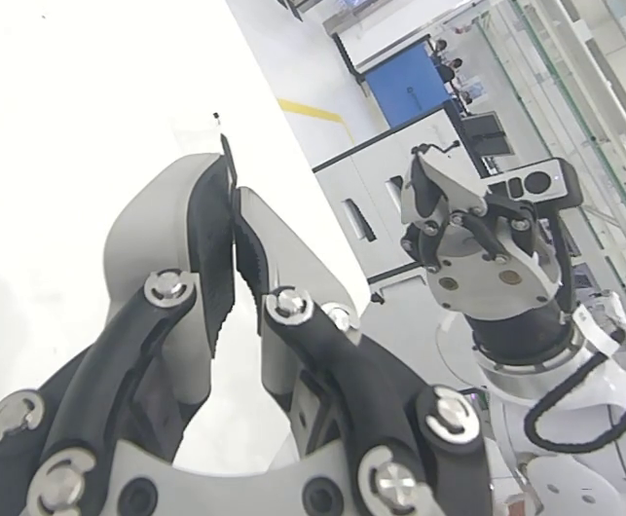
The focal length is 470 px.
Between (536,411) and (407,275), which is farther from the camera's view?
(407,275)

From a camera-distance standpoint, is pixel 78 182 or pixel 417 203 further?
pixel 417 203

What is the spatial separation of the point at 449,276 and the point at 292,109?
2.473 metres

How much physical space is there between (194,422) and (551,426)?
0.755 ft

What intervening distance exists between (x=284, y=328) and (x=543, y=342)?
0.280 meters

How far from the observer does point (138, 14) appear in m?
0.384

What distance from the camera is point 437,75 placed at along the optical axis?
13.641 ft

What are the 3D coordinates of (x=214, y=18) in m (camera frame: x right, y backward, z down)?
(-0.133, -0.550, -0.331)

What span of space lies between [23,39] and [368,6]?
4.459 meters

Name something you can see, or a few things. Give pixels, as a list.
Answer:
- thin black strip (224, 152)

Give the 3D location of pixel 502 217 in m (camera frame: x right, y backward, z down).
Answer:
(0.114, -0.293, -0.028)

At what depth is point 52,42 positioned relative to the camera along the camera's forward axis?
26.8 centimetres

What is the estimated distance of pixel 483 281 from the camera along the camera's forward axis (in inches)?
12.20

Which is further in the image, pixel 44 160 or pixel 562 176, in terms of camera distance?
pixel 562 176

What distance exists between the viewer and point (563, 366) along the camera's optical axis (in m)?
0.321

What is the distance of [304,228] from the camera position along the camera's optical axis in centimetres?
55.6

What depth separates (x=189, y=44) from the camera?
46.1cm

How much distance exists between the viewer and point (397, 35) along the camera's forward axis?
3.984m
